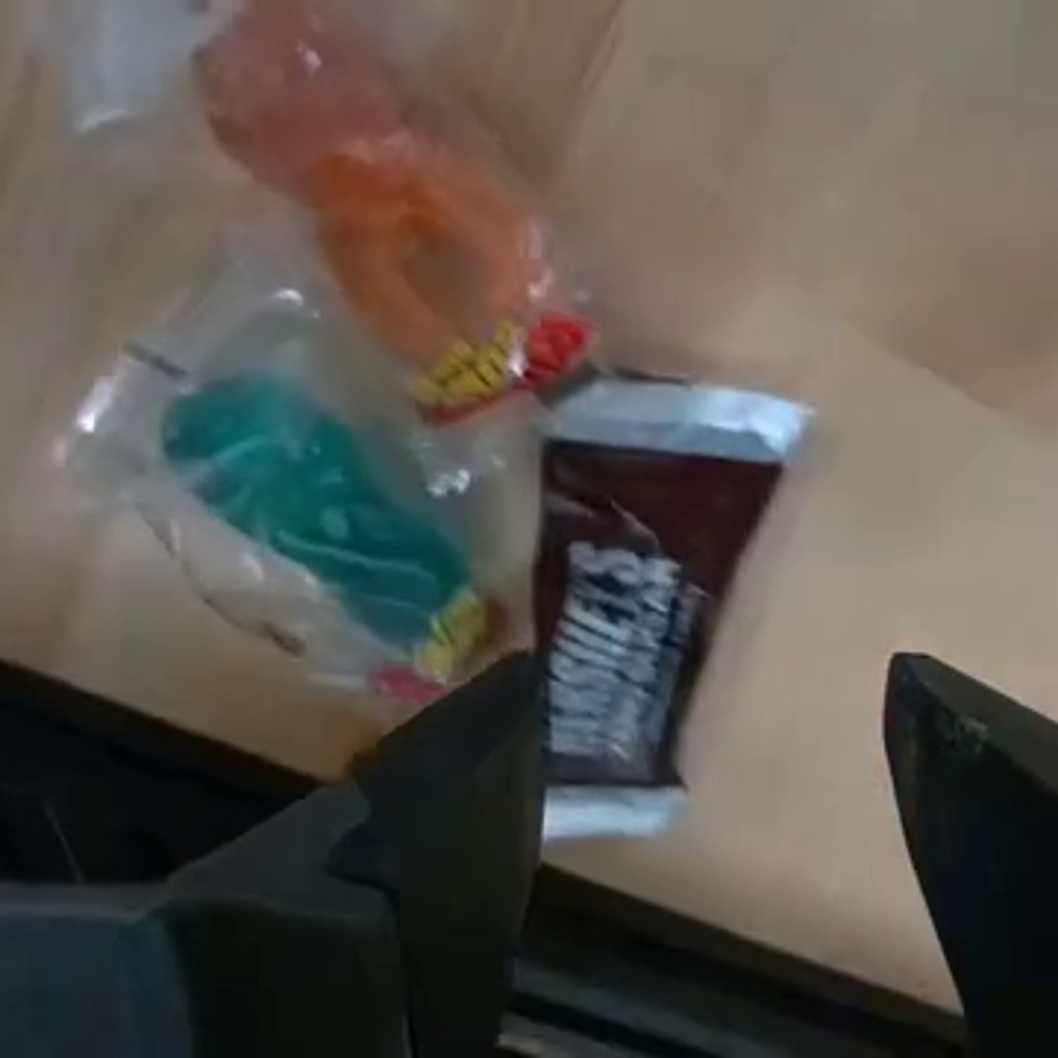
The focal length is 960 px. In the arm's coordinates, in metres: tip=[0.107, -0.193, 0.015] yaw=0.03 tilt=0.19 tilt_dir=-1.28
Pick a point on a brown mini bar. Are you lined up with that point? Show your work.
Brown mini bar: at (630, 615)
Going straight down, the gripper lands at: (705, 581)
Gap right in the picture ≈ -0.010 m
Gap up in the picture ≈ -0.005 m
Picture right, in the arm's axes = (cos(yaw), sin(yaw)) = (cos(0.03), sin(0.03)) = (1.000, 0.030)
Picture up, in the arm's axes = (-sin(yaw), cos(yaw)) = (-0.030, 1.000)
Move = gap right × picture right + gap up × picture up = -0.010 × (1.000, 0.030) + (-0.005) × (-0.030, 1.000) = (-0.010, -0.005) m
New position = tip + move = (0.107, -0.193) + (-0.010, -0.005) = (0.097, -0.198) m
Distance to move = √((-0.010)² + (-0.005)²) = 0.011 m
Lined up (within 0.02 m)? 0.011 < 0.02, so yes
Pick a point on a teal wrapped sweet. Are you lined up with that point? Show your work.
Teal wrapped sweet: at (298, 509)
Going straight down, the gripper lands at: (705, 581)
Gap right in the picture ≈ -0.052 m
Gap up in the picture ≈ 0.015 m
Picture right, in the arm's axes = (cos(yaw), sin(yaw)) = (cos(0.03), sin(0.03)) = (1.000, 0.030)
Picture up, in the arm's axes = (-sin(yaw), cos(yaw)) = (-0.030, 1.000)
Move = gap right × picture right + gap up × picture up = -0.052 × (1.000, 0.030) + 0.015 × (-0.030, 1.000) = (-0.052, 0.013) m
New position = tip + move = (0.107, -0.193) + (-0.052, 0.013) = (0.055, -0.180) m
Distance to move = √((-0.052)² + 0.013²) = 0.054 m
Lined up (within 0.02 m)? 0.054 ≥ 0.02, so no
